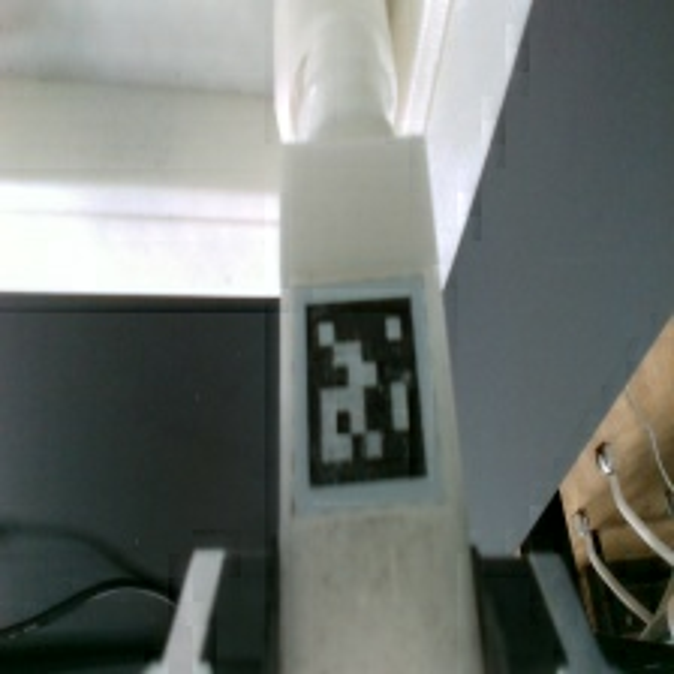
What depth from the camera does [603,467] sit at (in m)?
2.086

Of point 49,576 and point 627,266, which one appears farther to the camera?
point 49,576

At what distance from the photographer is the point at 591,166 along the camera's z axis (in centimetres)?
19.2

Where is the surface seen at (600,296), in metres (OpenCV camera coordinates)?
(0.127, -0.010, 0.235)

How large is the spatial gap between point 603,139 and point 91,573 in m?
0.334

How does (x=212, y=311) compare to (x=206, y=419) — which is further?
(x=206, y=419)

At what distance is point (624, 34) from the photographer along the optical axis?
0.164m

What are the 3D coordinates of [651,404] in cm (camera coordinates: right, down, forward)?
(123.8, 16.4, 190.7)

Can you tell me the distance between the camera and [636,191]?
202 mm

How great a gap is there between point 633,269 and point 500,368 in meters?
0.067

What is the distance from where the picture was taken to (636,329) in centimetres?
25.2

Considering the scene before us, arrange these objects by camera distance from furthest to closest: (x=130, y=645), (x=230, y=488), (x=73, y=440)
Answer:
(x=130, y=645) > (x=230, y=488) > (x=73, y=440)

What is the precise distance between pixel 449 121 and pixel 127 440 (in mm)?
197

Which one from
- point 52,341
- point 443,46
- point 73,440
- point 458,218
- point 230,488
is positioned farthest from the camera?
point 230,488

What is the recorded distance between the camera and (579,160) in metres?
0.190

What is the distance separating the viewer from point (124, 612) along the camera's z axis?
1.193 feet

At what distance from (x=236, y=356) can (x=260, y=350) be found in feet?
0.038

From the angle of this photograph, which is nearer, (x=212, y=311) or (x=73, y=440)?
(x=212, y=311)

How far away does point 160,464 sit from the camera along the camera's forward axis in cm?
26.7

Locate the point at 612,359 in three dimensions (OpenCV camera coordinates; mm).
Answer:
(149, 9, 264)

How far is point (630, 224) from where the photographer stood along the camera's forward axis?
21.2cm

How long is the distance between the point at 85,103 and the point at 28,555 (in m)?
0.233

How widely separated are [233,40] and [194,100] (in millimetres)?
17
